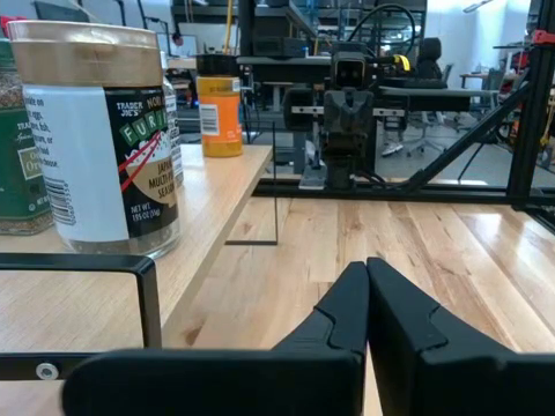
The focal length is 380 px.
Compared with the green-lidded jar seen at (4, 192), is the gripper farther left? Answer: No.
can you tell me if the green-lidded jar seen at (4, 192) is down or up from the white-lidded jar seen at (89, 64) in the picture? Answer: down
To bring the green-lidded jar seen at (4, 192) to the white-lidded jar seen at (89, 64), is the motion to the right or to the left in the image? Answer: right
